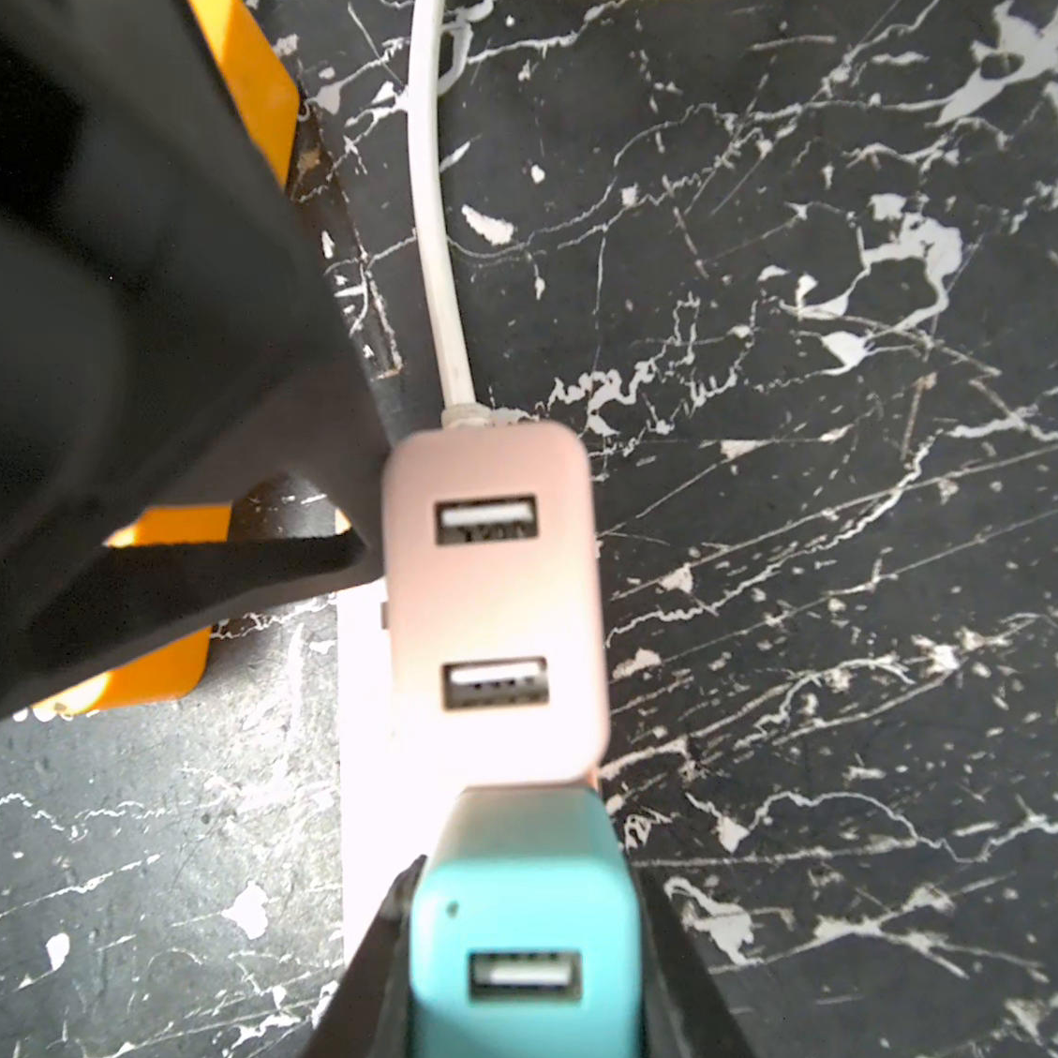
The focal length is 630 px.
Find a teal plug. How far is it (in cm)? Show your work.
Pixel: (523, 924)
Opposite edges: (409, 941), (640, 941)
Apparent span = 640 - 409 = 231 px
Real span ≈ 2.5 cm
Distance from the camera = focal length * real span / apparent span = 630 * 2.5 / 231 = 6.8 cm
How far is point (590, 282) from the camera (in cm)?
15.7
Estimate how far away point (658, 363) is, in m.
0.15
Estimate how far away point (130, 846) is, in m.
0.16
